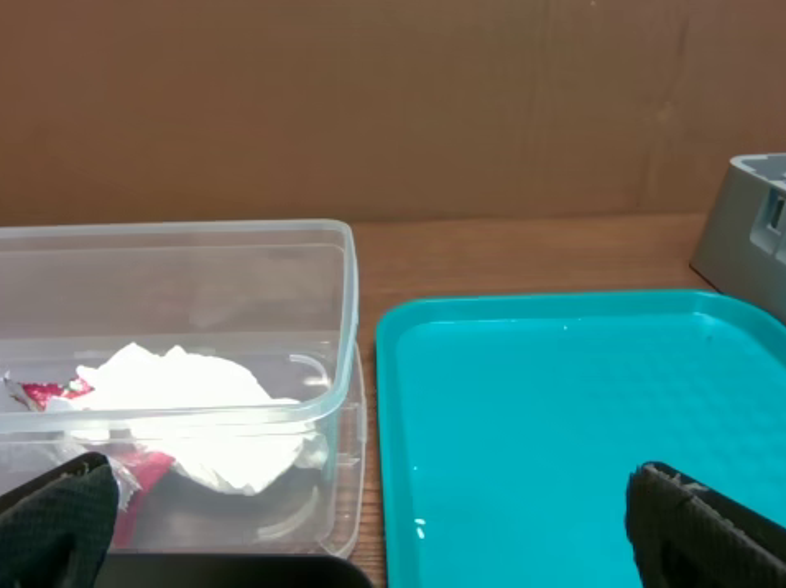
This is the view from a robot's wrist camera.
**Question:** left/right distance from the fingertips to the white tissue at <235, 459>
In inches, please. Roughly is fine.
**Answer:** Left: 2 inches

**Question:** Given the gripper's current pointing direction, how far ahead of the fingertips is the white tissue at <235, 459>? In inches, please. Roughly is fine.
**Answer:** 4 inches

